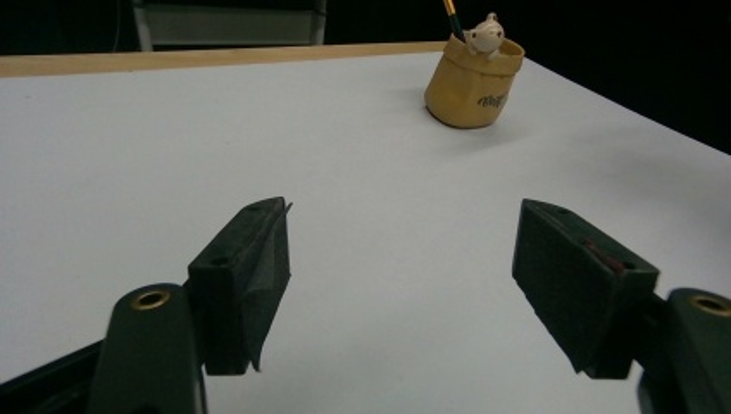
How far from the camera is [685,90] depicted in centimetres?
58.2

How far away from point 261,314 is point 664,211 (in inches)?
15.63

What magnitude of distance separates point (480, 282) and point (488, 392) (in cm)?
7.0

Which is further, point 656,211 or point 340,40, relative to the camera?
point 340,40

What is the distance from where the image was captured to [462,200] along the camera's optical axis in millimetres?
295

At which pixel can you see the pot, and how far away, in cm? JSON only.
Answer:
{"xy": [473, 81], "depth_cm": 35.4}

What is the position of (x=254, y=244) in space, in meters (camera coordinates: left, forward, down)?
(0.023, 0.078, 0.008)

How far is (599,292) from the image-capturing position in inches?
2.72

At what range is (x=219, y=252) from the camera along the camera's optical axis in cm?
7.3

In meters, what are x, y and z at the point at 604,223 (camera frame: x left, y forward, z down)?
(-0.200, 0.309, 0.014)

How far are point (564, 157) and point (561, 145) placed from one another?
26 millimetres

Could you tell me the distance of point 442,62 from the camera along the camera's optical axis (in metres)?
0.374

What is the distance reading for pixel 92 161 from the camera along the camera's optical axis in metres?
0.249

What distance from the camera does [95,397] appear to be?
4.8cm

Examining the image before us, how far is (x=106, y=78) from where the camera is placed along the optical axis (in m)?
0.336

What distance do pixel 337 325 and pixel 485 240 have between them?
0.422ft

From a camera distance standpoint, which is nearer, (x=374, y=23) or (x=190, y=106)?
(x=190, y=106)

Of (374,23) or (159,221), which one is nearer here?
(159,221)
